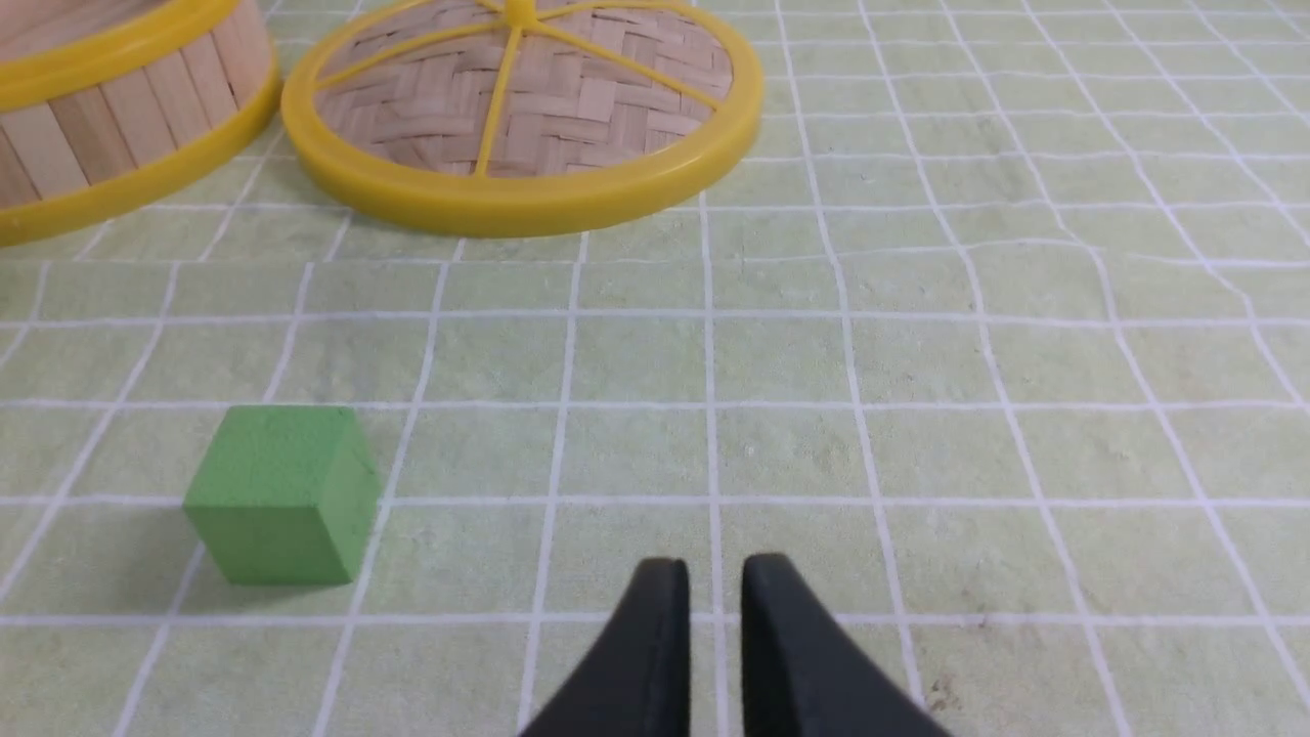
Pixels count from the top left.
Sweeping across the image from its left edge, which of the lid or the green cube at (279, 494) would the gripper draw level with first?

The green cube

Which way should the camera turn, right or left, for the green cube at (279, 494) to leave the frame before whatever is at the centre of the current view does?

Right

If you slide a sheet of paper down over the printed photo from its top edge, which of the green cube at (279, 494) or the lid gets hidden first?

The lid

